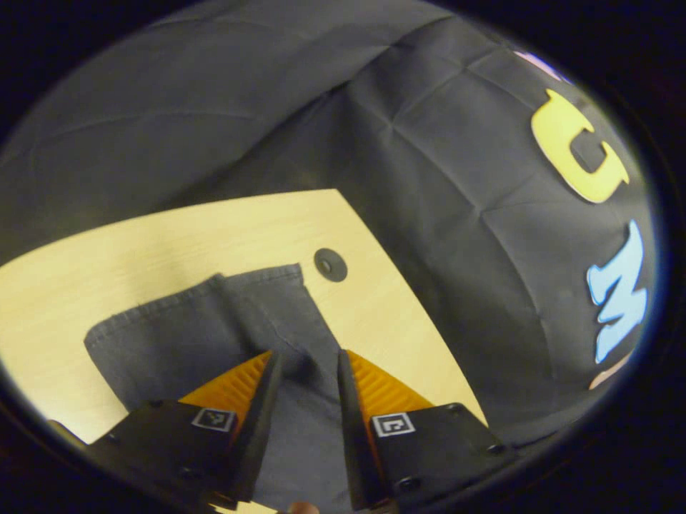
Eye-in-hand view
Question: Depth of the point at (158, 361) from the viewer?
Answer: In this image, the depth of the point at (158, 361) is roughly 10.4 cm.

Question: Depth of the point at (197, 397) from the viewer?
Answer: In this image, the depth of the point at (197, 397) is roughly 5.8 cm.

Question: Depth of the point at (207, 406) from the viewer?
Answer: In this image, the depth of the point at (207, 406) is roughly 5.4 cm.

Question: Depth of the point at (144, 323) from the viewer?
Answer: In this image, the depth of the point at (144, 323) is roughly 11.2 cm.

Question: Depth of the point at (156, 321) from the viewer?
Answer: In this image, the depth of the point at (156, 321) is roughly 12.0 cm.

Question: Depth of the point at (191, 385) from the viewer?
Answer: In this image, the depth of the point at (191, 385) is roughly 10.7 cm.

